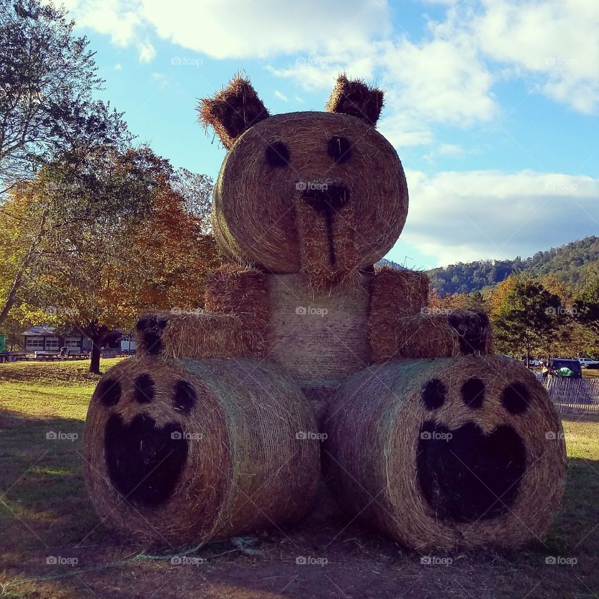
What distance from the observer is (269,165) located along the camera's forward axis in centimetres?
722

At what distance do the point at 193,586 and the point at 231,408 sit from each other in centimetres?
152

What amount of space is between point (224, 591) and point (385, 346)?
3304 millimetres

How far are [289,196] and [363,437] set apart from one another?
2967mm

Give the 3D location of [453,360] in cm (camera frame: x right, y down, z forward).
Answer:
(147, 58, 573)

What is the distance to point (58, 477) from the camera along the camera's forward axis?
862cm

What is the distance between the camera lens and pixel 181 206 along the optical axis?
22016 millimetres

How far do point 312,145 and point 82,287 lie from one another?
1055cm

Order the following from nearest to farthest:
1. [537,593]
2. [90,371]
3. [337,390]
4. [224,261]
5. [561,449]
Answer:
[537,593] < [561,449] < [337,390] < [224,261] < [90,371]

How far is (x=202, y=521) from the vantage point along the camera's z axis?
5449mm

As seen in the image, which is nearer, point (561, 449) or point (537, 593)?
point (537, 593)

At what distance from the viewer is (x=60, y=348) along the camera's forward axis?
5569 centimetres

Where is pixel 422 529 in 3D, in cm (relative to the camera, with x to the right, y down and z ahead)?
(111, 208, 543)

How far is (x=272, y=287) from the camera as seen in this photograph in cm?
728

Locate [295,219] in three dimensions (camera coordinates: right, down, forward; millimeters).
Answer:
(-47, -929, 7000)

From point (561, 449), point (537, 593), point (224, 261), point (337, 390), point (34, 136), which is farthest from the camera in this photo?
point (34, 136)

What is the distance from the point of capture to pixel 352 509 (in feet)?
20.3

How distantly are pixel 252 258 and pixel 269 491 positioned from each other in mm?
2777

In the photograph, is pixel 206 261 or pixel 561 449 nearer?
pixel 561 449

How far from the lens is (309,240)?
6.76 meters

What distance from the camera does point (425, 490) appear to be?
5.49m

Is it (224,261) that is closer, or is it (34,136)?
(224,261)

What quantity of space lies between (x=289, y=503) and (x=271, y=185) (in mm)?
3604
